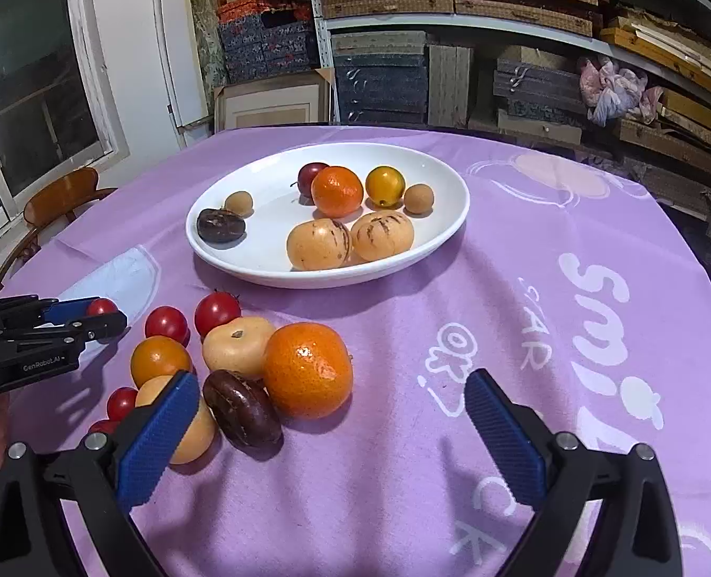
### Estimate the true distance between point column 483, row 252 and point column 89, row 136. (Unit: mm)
1568 mm

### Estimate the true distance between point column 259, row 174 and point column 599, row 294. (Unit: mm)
368 mm

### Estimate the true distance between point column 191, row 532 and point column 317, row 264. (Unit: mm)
174 mm

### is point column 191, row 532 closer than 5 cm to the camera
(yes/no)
no

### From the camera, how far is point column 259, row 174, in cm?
35.0 cm

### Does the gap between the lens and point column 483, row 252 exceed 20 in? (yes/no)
no

